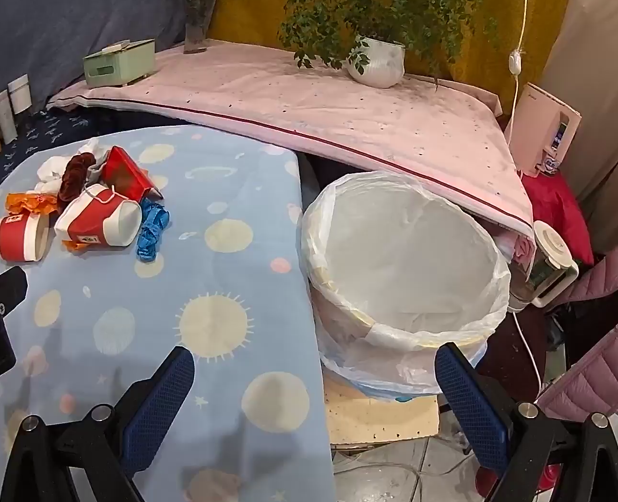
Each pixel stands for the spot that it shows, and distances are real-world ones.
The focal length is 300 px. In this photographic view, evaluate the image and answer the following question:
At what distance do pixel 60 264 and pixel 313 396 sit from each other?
0.314 m

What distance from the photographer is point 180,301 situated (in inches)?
9.87

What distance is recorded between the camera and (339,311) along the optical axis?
0.252m

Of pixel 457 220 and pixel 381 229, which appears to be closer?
pixel 457 220

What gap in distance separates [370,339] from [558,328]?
1069 millimetres

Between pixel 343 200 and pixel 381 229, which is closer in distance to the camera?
pixel 343 200

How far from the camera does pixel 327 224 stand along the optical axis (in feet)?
1.069

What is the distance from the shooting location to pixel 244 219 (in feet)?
1.088

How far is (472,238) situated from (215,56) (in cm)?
98.4

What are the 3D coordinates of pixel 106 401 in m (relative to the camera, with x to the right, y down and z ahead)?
(-0.166, 0.118, 0.176)

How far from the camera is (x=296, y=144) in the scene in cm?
44.9

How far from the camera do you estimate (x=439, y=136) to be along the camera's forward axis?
0.523m

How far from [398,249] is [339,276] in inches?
4.06

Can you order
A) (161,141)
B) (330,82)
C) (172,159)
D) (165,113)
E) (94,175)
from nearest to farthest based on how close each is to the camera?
(94,175), (172,159), (161,141), (165,113), (330,82)

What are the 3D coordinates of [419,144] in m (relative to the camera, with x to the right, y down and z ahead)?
(0.188, -0.186, 0.467)

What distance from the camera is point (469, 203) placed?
385mm

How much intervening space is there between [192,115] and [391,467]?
3.526ft

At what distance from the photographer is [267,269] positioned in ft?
0.934

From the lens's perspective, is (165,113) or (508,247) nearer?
(508,247)

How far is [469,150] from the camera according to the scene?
508 millimetres

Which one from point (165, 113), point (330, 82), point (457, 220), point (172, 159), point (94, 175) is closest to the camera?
point (94, 175)

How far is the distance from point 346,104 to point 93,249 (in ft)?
1.700

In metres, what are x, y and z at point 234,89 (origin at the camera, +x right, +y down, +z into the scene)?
(-0.159, -0.345, 0.556)
